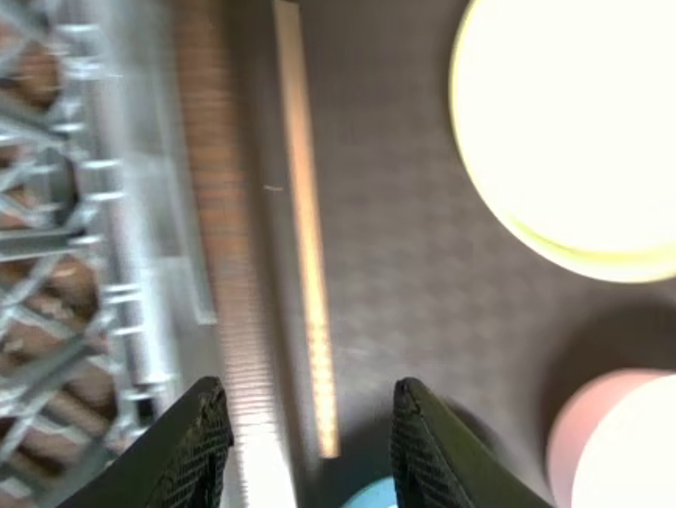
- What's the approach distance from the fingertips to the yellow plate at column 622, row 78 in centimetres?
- 21.4 centimeters.
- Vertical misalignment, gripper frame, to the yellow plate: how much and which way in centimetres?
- Up by 2.4 centimeters.
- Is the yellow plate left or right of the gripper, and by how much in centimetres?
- Right by 17.6 centimeters.
